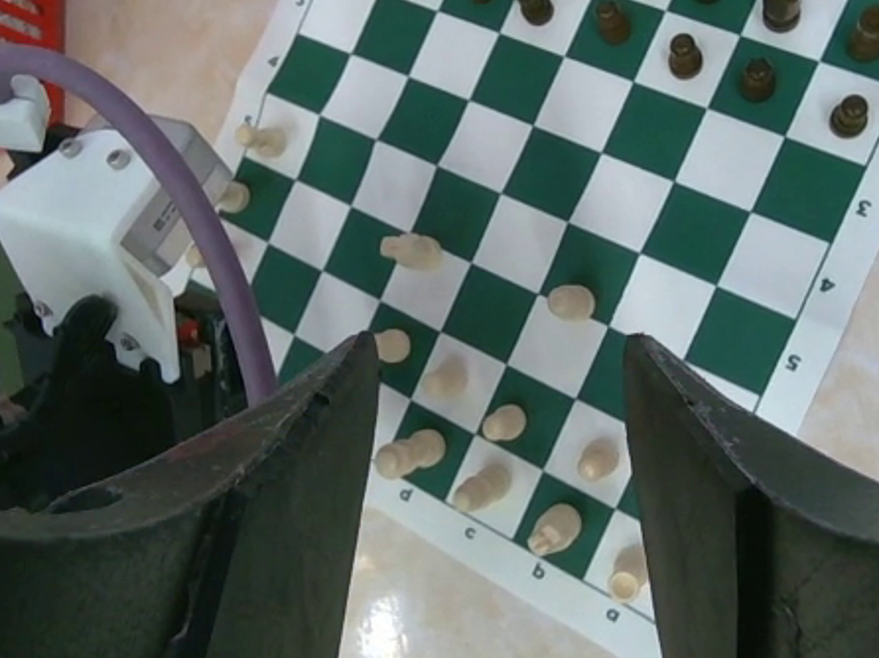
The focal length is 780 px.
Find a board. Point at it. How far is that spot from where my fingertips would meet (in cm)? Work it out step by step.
Where the fingertips would meet: at (500, 351), depth ≈ 14.9 cm
Board: at (639, 192), depth ≈ 36.1 cm
Forward = object depth - fingertip depth = 36.1 - 14.9 = 21.2 cm
Right of the fingertips ≈ 5.9 cm
Down from the fingertips ≈ -4.6 cm
Straight-line distance = sqrt(forward^2 + right^2 + down^2) = sqrt(21.2^2 + 5.9^2 + (-4.6)^2) = 22.5 cm
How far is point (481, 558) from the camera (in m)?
0.365
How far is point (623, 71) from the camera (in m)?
0.369
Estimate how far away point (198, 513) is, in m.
0.067
